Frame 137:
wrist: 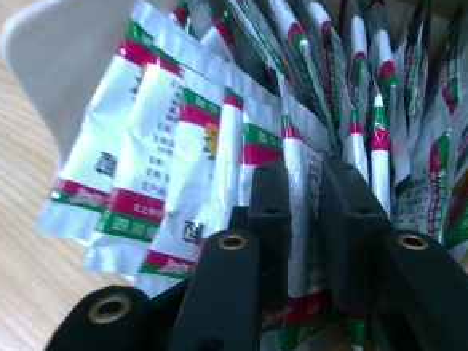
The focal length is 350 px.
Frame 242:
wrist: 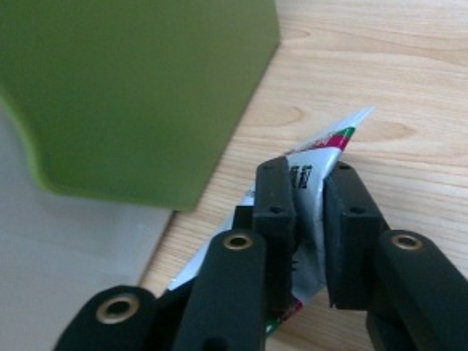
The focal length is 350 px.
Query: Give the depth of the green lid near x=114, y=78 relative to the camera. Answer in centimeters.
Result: 10.0cm
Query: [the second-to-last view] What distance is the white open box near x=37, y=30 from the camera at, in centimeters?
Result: 10.2cm
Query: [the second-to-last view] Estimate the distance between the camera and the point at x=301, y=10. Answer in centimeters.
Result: 13.6cm
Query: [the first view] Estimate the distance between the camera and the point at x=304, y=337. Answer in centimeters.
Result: 9.3cm
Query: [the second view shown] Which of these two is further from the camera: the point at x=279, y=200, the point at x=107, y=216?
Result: the point at x=107, y=216
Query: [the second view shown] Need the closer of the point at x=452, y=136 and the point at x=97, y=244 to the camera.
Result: the point at x=97, y=244
